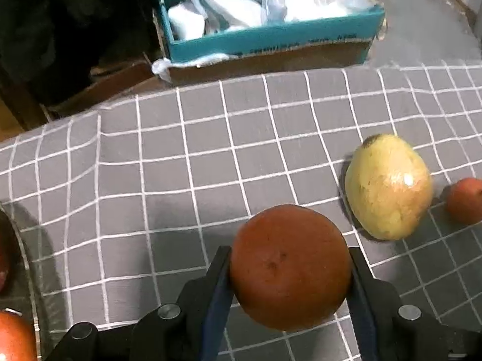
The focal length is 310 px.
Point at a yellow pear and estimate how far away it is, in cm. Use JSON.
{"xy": [389, 186], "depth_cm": 20.5}
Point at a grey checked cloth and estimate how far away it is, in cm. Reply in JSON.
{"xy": [190, 158], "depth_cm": 25.2}
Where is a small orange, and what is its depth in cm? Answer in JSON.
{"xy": [468, 200], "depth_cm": 23.6}
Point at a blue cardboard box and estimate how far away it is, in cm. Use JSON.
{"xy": [270, 36], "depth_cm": 40.1}
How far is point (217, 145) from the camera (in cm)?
26.2
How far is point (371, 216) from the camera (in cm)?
21.8
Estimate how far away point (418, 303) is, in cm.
21.9
